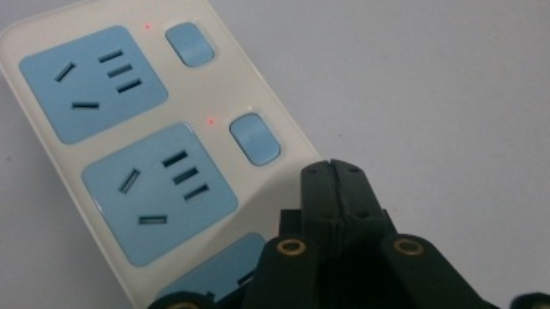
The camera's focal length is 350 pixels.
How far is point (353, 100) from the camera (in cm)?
16.2
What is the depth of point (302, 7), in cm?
17.4
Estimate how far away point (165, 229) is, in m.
0.101
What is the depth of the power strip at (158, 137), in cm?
11.0
